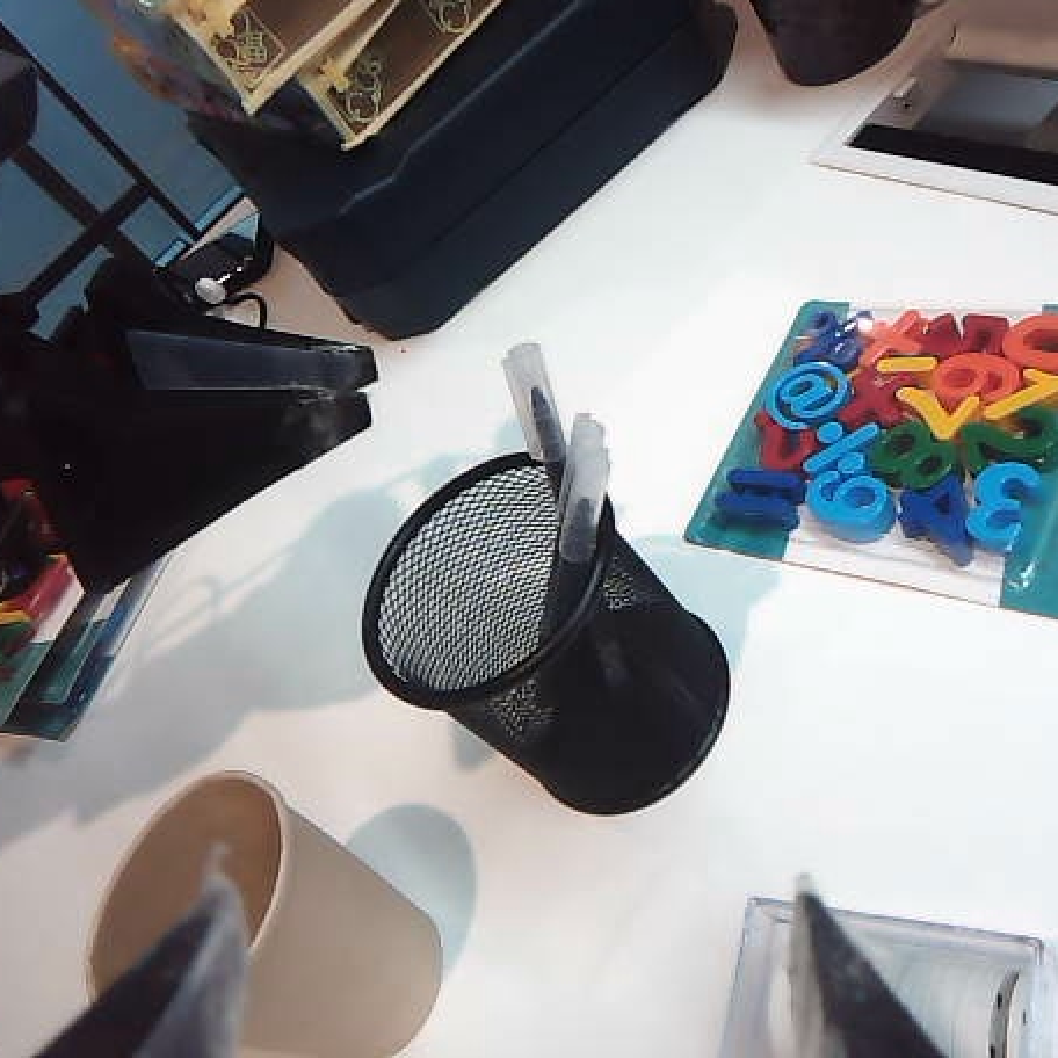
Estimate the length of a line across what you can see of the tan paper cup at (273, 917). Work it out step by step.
True span ≈ 10.9 cm
Opposite edges: (118, 868), (438, 971)
Apparent span = √((438 − 118)² + (971 − 868)²) = 336 px
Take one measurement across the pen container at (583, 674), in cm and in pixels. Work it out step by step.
True span ≈ 12.9 cm
Opposite edges: (397, 532), (715, 736)
Apparent span = √((715 − 397)² + (736 − 532)²) = 378 px
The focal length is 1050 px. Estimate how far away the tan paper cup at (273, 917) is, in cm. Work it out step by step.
Distance from the camera = focal length × true span ÷ apparent span = 1050 × 10.9 ÷ 336 = 34.1 cm
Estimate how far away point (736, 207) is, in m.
0.539
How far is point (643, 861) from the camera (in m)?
0.351
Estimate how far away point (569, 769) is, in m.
0.347
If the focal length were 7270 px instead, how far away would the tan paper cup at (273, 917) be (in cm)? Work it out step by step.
Distance from the camera = focal length × true span ÷ apparent span = 7270 × 10.9 ÷ 336 = 235.8 cm
